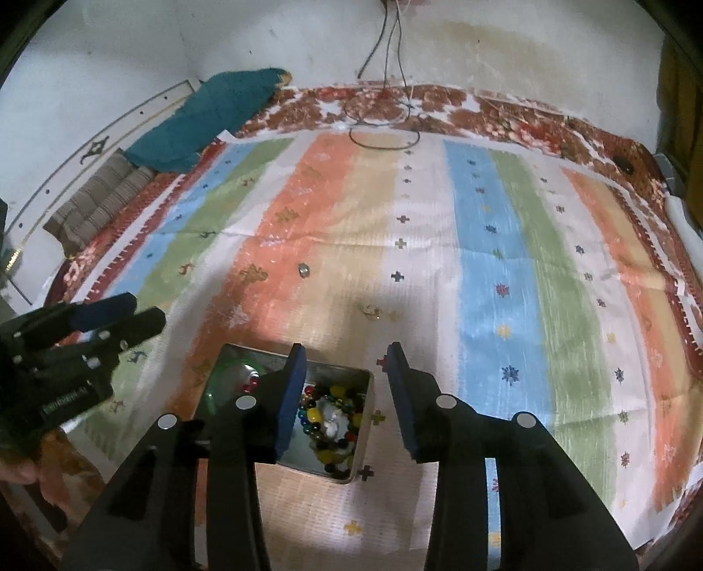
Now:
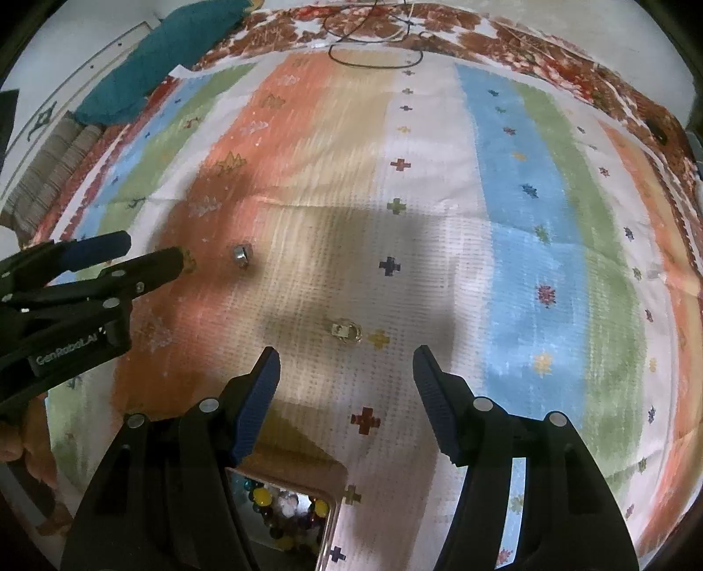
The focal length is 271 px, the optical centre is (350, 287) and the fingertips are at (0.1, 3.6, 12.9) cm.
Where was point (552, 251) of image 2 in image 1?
[506, 264]
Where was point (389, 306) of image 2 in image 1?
[398, 298]
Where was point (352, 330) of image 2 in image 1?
[376, 311]
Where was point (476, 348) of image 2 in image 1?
[455, 320]
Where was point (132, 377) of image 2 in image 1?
[209, 345]
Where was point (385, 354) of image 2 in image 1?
[397, 324]
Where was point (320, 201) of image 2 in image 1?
[352, 241]
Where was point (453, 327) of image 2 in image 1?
[438, 308]
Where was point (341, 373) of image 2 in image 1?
[370, 335]
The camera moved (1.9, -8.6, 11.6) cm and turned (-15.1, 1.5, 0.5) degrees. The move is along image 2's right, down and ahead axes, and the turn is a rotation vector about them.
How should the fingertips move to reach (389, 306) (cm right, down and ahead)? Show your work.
Same point in image 1: (398, 298)
Lens distortion: small
Corrected for the turn = (398, 298) rotated by (15.1, -1.5, -0.5) degrees = (392, 225)
Shift in y = 225 - 306 = -81 px
Pixels from centre = 225 - 287 = -62 px
Depth = (focal length · move down - pixels from centre · move ahead) / shift = (271 · (-8.6) - (-62) · 11.6) / (-81) = (-2330.6 - (-719.2)) / (-81) = -1611.4 / (-81) = 19.9 cm
Right of the camera = (x - centre x) · depth / focal length = (389 - 350) · 19.9 / 271 = 2.9 cm
Down from the camera = (y - centre y) · depth / focal length = (306 - 287) · 19.9 / 271 = 1.4 cm
From the fingertips = (right, down, depth) - fingertips = (2.9, 1.4, 19.9) - (0.1, 3.6, 12.9) = (2.8, -2.2, 7.0) cm
Is that point where the fingertips would close? no
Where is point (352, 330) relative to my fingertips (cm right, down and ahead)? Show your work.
Same point in image 1: (376, 311)
Lens distortion: small
Corrected for the turn = (376, 311) rotated by (15.1, -1.5, -0.5) degrees = (369, 239)
Shift in y = 239 - 330 = -91 px
Pixels from centre = 239 - 287 = -48 px
Depth = (focal length · move down - pixels from centre · move ahead) / shift = (271 · (-8.6) - (-48) · 11.6) / (-91) = (-2330.6 - (-556.8)) / (-91) = -1773.8 / (-91) = 19.5 cm
Right of the camera = (x - centre x) · depth / focal length = (352 - 350) · 19.5 / 271 = 0.1 cm
Down from the camera = (y - centre y) · depth / focal length = (330 - 287) · 19.5 / 271 = 3.1 cm
From the fingertips = (right, down, depth) - fingertips = (0.1, 3.1, 19.5) - (0.1, 3.6, 12.9) = (0.0, -0.5, 6.6) cm
Is that point where the fingertips would close? no
